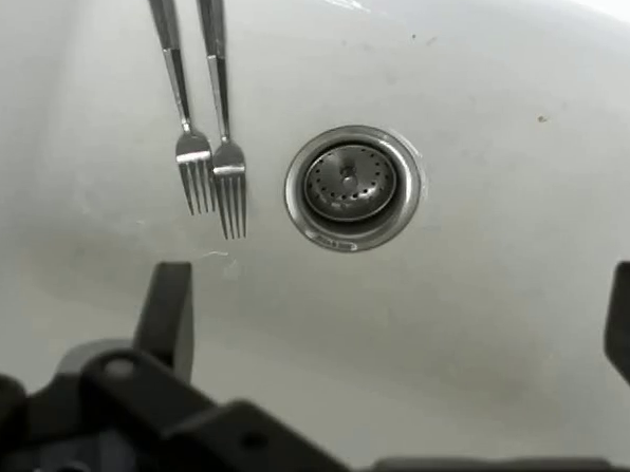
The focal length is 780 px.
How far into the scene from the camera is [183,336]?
5.33 inches

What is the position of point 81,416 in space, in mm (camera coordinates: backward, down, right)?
(-111, 26, -34)

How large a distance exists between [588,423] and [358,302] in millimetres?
248

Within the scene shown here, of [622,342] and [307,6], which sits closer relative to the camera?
[622,342]

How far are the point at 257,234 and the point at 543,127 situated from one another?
252 mm

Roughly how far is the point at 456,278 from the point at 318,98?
202mm

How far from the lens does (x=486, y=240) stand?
68.0cm

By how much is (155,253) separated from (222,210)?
6.9 cm

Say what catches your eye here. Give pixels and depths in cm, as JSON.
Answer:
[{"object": "drain", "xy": [351, 185], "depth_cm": 66.0}]

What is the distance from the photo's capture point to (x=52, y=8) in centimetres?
54.6

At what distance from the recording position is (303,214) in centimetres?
66.6

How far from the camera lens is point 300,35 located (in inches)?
23.64

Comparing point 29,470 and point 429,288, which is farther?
point 429,288

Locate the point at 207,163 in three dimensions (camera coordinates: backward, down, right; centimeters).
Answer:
(-63.7, -6.1, -9.0)

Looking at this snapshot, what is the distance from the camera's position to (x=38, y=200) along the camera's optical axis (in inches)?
24.43

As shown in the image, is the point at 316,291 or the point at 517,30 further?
the point at 316,291

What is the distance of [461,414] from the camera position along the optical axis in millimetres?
741

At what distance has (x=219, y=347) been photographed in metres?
0.696
